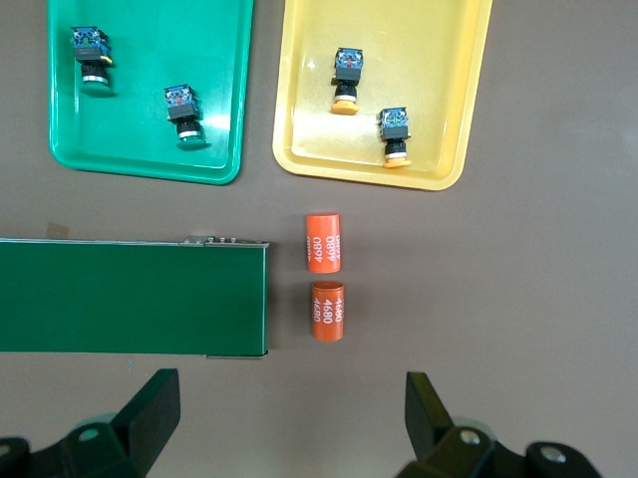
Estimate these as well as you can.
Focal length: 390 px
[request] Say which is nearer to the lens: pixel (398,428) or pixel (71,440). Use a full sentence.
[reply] Of pixel (398,428) and pixel (71,440), the one in front from the camera's view is pixel (71,440).
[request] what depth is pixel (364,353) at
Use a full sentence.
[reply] The estimated depth of pixel (364,353) from the camera is 0.604 meters.
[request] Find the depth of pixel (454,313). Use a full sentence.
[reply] The image puts pixel (454,313) at a depth of 0.599 meters.
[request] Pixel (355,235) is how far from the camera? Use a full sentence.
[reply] The depth of pixel (355,235) is 0.572 meters.
